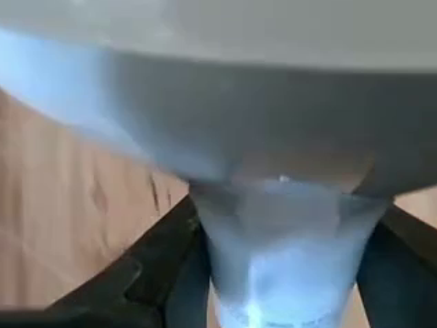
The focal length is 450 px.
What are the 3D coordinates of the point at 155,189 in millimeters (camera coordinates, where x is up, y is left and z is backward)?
(-11, 27, -198)

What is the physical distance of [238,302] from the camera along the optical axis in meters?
0.087

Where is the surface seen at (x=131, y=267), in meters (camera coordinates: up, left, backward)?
(-0.015, 0.013, -0.069)

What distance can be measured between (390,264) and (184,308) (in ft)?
0.125

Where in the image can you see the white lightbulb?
[283,24]

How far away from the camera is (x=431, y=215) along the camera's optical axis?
19.6 centimetres

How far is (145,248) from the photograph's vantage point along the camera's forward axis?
0.075 m

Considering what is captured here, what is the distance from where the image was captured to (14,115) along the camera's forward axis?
0.202 metres

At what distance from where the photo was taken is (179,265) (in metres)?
0.069

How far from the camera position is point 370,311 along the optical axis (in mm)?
92

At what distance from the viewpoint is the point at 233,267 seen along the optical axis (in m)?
0.081

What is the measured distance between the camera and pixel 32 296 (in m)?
0.186
